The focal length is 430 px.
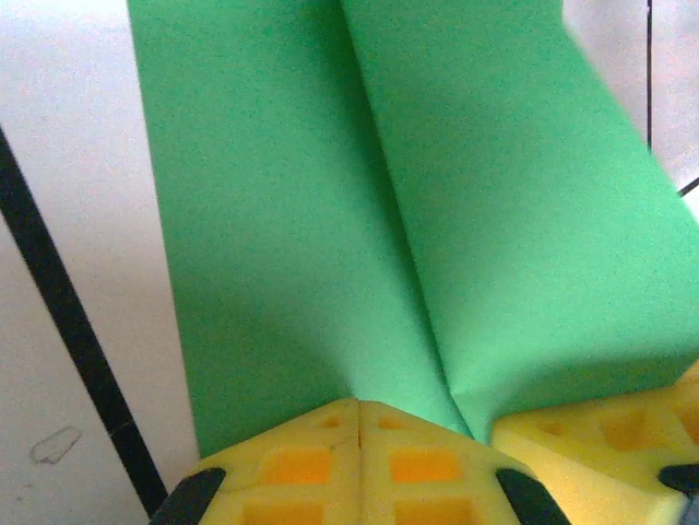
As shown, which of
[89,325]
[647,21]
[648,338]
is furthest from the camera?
[647,21]

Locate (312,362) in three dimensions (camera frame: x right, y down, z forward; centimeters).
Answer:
(-0.7, 1.9, 8.6)

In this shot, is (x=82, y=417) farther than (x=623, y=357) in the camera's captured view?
No

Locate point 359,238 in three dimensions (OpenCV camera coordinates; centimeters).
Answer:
(0.3, -0.5, 8.9)

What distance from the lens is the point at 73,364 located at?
62 millimetres

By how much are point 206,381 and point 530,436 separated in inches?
2.82

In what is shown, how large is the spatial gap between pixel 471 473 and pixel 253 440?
35 mm

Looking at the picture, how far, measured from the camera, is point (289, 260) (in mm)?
80

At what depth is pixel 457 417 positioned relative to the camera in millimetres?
117

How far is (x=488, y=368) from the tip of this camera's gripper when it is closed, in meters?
0.03

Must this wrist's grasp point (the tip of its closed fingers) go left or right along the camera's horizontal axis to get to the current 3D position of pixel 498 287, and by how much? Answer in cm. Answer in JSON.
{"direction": "right", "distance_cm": 3.1}

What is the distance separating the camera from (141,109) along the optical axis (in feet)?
0.21

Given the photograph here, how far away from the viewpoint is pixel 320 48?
78 mm

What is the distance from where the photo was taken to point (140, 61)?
0.203 ft

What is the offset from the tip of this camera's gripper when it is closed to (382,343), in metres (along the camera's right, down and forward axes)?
(0.006, -0.017, 0.003)

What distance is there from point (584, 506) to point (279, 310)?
0.07 meters

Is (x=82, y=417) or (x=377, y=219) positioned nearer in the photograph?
(x=82, y=417)

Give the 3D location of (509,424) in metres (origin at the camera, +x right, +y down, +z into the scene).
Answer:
(0.039, 0.038, 0.102)

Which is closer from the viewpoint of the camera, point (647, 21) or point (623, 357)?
point (623, 357)

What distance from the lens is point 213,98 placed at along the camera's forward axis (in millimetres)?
69

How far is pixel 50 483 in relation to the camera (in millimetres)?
62

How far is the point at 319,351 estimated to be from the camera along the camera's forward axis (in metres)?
0.09

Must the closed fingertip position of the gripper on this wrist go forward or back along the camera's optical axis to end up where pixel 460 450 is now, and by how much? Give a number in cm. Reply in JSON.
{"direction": "back", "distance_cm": 2.4}

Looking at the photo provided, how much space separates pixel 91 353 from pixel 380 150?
6.4 centimetres

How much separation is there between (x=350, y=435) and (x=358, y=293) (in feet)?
0.10

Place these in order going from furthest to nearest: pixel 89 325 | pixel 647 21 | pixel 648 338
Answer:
pixel 647 21 > pixel 648 338 > pixel 89 325

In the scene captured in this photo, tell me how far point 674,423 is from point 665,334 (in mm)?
18
